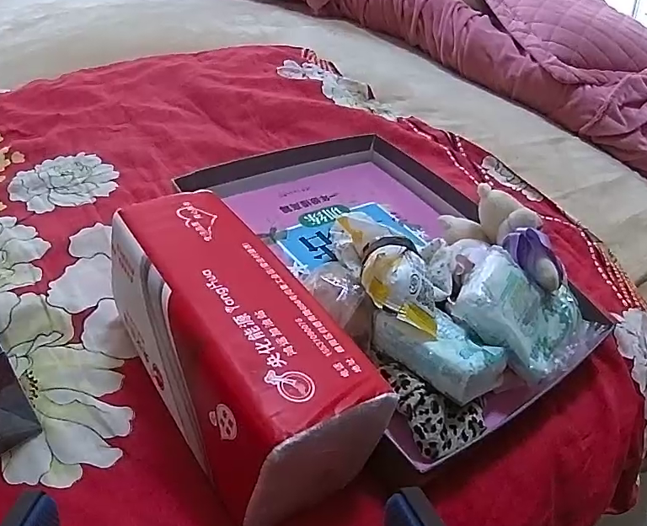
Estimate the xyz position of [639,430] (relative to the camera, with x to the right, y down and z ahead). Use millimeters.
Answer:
(272, 121, 359)

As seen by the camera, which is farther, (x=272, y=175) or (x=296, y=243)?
(x=272, y=175)

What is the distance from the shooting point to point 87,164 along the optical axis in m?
0.489

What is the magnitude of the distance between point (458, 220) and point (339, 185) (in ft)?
0.433

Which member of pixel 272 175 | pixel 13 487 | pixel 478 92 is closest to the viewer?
pixel 13 487

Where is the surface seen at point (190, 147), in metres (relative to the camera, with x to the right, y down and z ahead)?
(-0.135, -0.126, 0.528)

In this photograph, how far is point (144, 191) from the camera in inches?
18.02

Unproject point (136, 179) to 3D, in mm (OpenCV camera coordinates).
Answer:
(-177, -86, 476)

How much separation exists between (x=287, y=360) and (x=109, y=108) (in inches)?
19.41

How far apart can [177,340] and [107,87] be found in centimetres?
51.8

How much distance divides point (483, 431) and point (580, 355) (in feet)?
0.364

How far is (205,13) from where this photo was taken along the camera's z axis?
1.015 metres

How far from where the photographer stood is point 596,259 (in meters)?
0.481

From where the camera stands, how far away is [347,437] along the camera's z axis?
22.3cm

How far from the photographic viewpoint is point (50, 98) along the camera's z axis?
23.14 inches

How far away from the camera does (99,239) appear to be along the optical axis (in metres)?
0.390

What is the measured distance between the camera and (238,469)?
0.214m

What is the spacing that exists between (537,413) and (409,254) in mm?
139

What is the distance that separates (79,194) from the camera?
0.449m

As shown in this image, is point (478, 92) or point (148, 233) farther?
point (478, 92)

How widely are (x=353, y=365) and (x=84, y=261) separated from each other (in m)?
0.246

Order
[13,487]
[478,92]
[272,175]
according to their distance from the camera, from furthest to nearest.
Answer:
[478,92]
[272,175]
[13,487]
